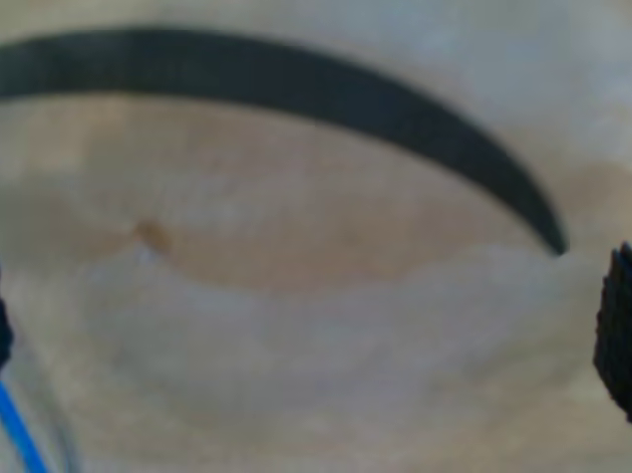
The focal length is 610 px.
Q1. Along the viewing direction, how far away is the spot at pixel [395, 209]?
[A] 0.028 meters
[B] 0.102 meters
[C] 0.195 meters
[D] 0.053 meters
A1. C

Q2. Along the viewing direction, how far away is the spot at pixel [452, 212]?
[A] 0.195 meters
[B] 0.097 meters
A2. A

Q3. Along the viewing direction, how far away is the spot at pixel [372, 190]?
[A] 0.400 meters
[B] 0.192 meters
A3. B

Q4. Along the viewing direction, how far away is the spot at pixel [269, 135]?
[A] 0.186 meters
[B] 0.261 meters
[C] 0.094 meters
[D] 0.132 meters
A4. A

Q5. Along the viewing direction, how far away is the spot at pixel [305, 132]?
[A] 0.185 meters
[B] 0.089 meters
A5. A

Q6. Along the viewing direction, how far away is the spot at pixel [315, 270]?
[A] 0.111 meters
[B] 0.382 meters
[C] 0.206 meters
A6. C

